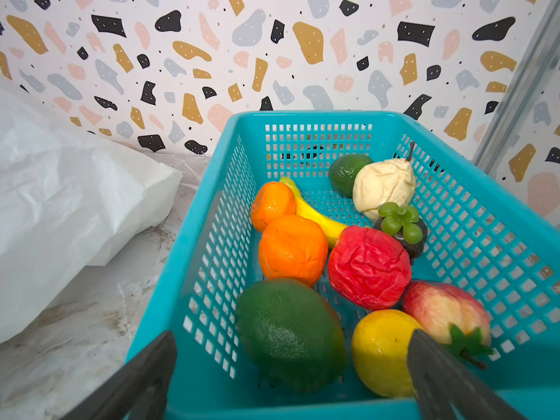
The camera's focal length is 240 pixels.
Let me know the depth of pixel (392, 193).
26.9 centimetres
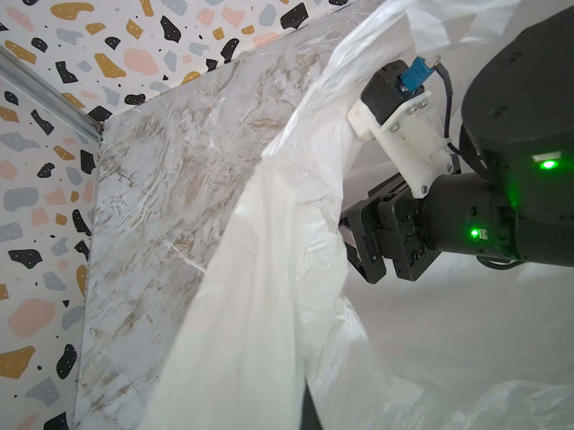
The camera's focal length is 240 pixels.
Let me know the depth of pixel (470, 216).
15.6 centimetres
